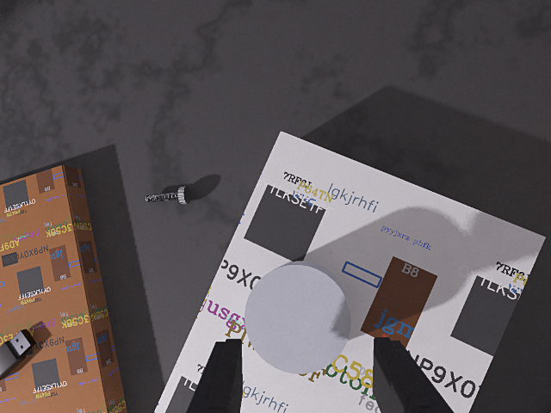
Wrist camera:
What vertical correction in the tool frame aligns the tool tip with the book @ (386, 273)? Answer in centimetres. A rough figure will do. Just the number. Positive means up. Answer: 2
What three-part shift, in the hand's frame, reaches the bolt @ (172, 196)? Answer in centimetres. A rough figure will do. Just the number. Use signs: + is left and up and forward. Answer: (8, 6, 10)
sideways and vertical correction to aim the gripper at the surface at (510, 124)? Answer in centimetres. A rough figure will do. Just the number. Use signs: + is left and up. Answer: (-12, 10)
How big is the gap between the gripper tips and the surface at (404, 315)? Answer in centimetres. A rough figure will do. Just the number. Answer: 6
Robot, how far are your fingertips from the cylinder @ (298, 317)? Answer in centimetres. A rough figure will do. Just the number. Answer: 2
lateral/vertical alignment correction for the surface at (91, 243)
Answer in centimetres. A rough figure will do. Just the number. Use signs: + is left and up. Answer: (14, 2)
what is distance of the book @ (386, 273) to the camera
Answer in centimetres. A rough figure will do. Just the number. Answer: 18
